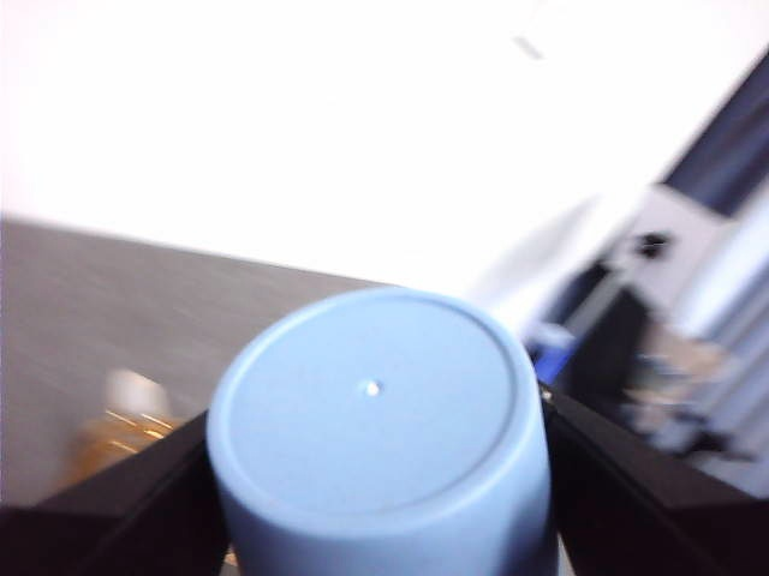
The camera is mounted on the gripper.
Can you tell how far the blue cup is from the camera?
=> roughly 8 cm
